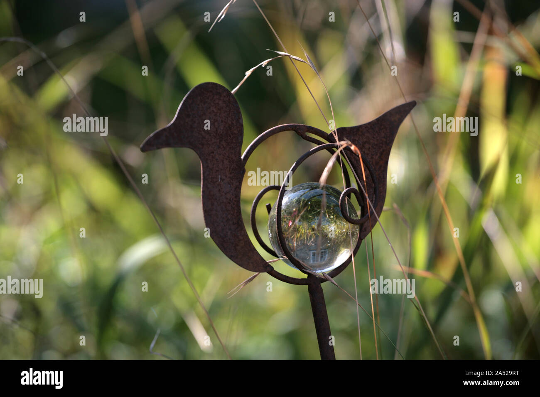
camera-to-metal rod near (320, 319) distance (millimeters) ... 702
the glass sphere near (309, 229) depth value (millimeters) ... 661
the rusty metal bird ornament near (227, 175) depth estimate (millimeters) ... 652
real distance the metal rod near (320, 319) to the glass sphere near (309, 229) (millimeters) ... 112
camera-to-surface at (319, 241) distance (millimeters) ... 640
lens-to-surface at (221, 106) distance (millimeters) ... 647
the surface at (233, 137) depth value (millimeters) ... 654
